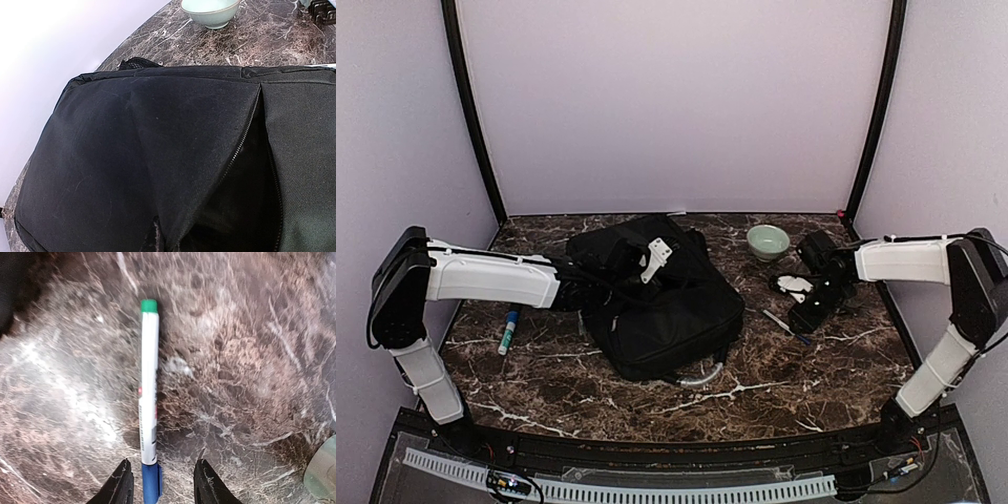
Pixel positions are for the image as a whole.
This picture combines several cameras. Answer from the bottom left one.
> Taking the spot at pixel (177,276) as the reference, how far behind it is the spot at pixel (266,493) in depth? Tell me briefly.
Roughly 40 millimetres.
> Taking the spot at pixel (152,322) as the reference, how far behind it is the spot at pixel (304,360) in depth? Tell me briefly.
Roughly 22 millimetres.
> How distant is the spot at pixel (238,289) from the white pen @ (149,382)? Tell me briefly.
Roughly 81 millimetres.
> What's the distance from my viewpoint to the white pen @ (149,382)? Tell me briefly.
It's about 95 millimetres away.
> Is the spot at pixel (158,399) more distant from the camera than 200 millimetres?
no
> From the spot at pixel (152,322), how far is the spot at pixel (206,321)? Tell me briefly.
35 millimetres
